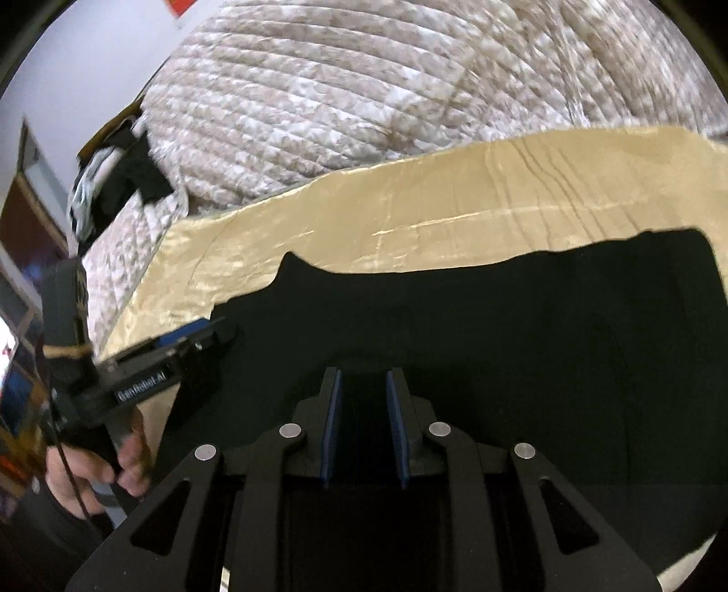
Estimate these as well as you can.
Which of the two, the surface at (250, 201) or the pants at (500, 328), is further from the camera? the surface at (250, 201)
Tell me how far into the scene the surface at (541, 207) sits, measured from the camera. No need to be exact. 18 centimeters
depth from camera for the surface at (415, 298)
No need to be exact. 16 centimeters
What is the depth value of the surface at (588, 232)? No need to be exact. 15 centimeters
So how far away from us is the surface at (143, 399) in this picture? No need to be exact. 12 centimeters
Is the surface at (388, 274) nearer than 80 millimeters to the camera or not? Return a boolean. false
